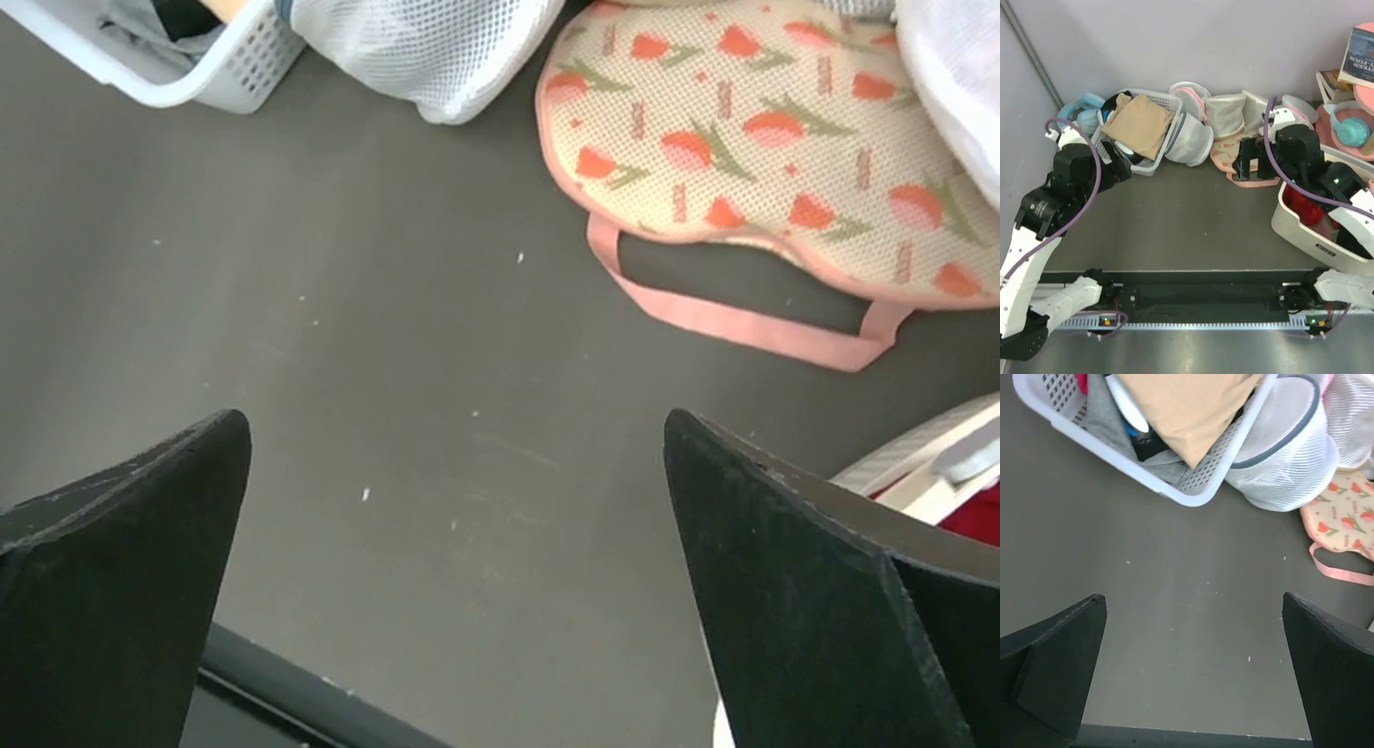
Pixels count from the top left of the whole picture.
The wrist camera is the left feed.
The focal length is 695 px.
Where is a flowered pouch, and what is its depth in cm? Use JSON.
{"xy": [756, 112], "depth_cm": 38.8}
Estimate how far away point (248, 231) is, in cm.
50.7
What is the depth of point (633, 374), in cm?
43.4
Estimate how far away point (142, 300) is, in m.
0.516
